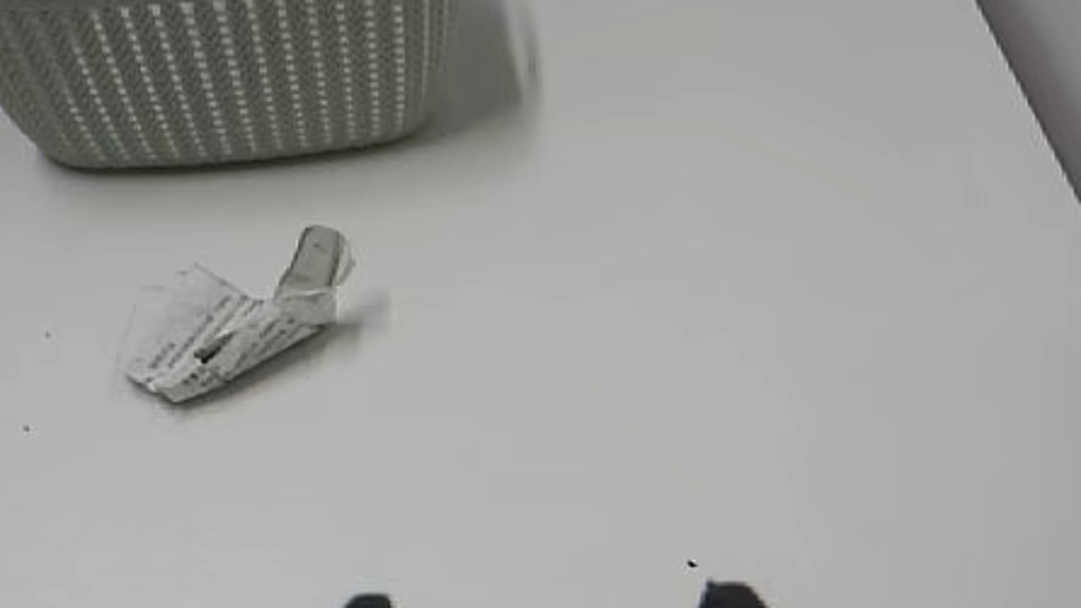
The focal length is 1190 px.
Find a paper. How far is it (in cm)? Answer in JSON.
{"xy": [236, 323], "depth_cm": 43.0}
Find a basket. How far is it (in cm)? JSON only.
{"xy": [197, 23], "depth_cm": 44.5}
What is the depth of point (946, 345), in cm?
45.3
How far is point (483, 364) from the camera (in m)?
0.445
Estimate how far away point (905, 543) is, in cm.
39.8
